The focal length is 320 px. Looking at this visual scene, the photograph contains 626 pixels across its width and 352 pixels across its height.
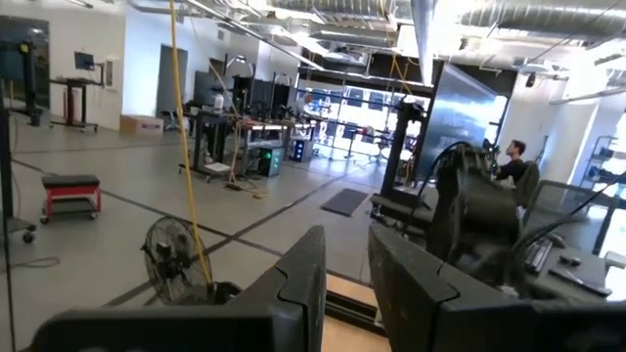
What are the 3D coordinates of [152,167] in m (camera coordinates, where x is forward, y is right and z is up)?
(4.685, -2.430, 0.174)

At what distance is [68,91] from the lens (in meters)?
5.517

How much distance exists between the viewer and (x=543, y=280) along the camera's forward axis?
0.964 m

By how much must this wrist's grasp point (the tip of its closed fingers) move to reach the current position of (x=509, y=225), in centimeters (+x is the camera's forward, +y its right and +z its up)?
(27.1, 22.4, -3.7)

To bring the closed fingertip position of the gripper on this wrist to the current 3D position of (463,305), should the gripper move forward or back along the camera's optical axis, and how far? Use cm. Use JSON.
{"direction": "back", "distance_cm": 5.4}

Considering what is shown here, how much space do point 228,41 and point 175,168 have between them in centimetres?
256.2

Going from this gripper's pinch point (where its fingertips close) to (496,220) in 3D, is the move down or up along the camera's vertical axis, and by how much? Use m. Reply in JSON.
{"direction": "down", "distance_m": 0.031}

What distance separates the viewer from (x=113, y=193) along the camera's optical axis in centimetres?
347.9

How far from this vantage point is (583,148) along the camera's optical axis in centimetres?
445.3

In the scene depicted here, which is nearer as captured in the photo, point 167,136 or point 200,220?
point 200,220

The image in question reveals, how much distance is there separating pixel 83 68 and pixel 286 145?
12.612 ft

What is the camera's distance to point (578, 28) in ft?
11.215

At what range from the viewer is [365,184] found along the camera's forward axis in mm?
5650

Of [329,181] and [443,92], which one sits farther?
[329,181]

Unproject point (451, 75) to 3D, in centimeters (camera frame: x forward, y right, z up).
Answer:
(111.5, 48.1, 36.7)

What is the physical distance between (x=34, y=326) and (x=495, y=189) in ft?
7.144

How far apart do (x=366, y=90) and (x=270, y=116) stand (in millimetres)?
1725

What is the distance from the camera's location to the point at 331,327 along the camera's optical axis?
2.287 ft

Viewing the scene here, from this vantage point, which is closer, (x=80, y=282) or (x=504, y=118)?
(x=80, y=282)

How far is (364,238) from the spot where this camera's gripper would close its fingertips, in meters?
3.540

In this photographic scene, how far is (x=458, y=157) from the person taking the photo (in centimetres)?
58.1

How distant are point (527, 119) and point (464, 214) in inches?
220.03

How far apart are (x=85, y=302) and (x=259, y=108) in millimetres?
3941

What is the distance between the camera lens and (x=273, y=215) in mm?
3747

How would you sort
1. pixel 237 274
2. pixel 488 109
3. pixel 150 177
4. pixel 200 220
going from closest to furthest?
1. pixel 488 109
2. pixel 237 274
3. pixel 200 220
4. pixel 150 177

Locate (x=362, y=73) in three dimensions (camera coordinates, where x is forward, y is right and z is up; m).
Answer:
(5.537, 0.819, 1.848)

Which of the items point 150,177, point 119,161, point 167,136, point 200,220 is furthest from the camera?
point 167,136
